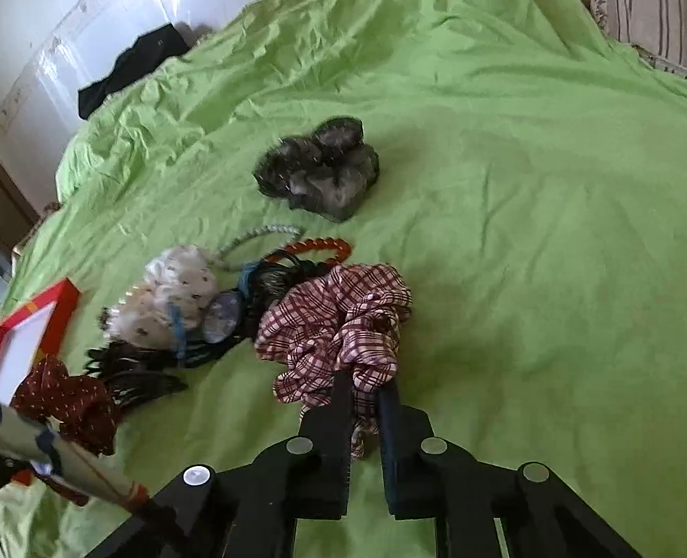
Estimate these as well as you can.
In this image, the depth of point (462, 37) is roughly 30 centimeters.
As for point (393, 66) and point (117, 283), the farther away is point (393, 66).
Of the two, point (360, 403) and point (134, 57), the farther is point (134, 57).
